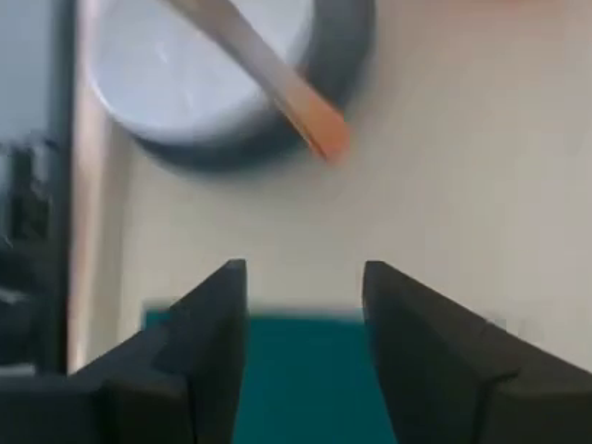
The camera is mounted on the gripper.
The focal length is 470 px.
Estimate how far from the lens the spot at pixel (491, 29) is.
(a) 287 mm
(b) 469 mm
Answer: a
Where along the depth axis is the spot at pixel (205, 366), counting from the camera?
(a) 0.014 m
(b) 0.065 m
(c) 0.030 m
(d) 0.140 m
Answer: b
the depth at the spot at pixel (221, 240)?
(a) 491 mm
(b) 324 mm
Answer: b
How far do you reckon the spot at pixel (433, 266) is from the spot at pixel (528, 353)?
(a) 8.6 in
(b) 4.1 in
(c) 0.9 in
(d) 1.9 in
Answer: a
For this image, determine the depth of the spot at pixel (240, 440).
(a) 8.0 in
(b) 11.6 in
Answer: b
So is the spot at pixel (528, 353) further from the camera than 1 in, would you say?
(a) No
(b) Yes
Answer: b
